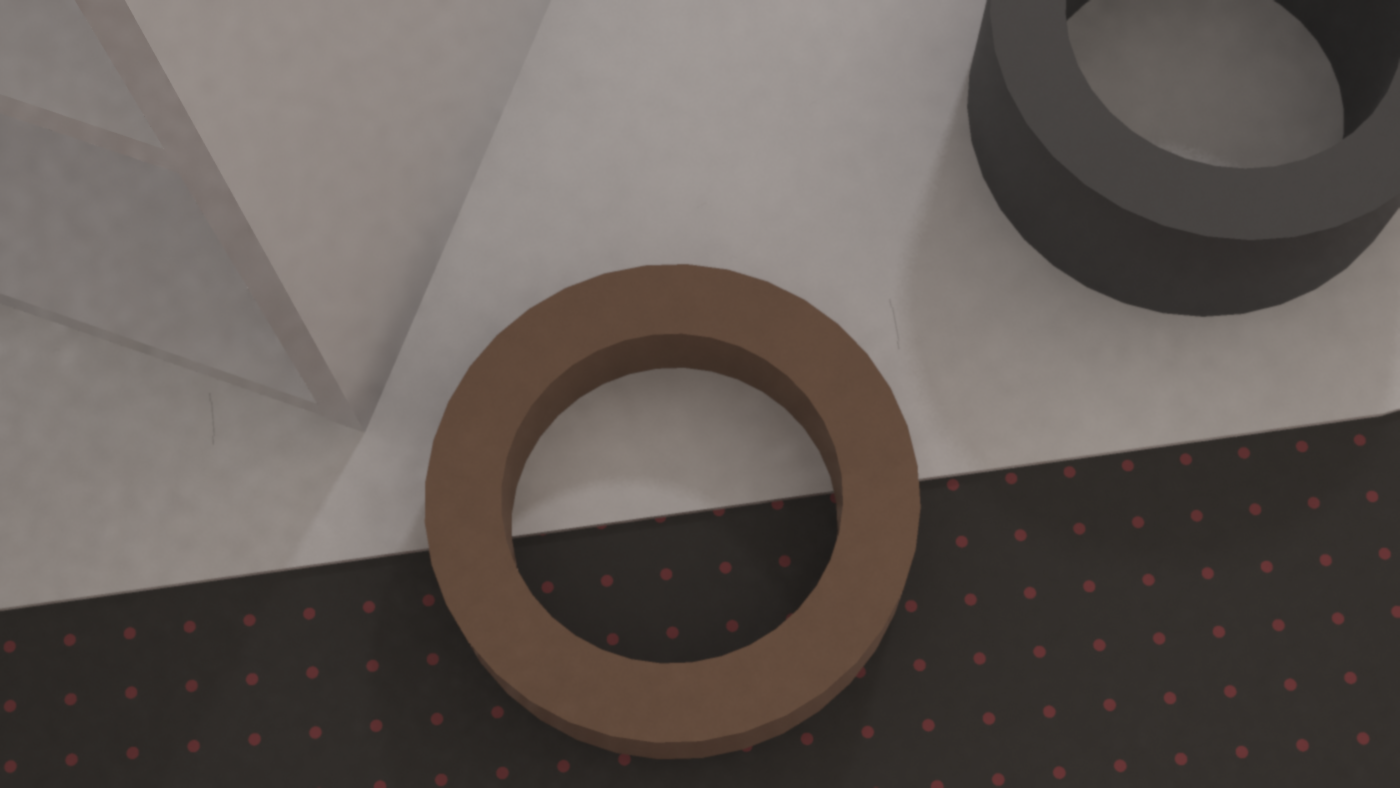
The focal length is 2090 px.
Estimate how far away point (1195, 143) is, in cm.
51.6
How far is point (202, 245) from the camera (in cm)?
50.1
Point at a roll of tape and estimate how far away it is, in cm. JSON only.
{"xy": [615, 346], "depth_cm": 47.8}
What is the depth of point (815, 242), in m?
0.51
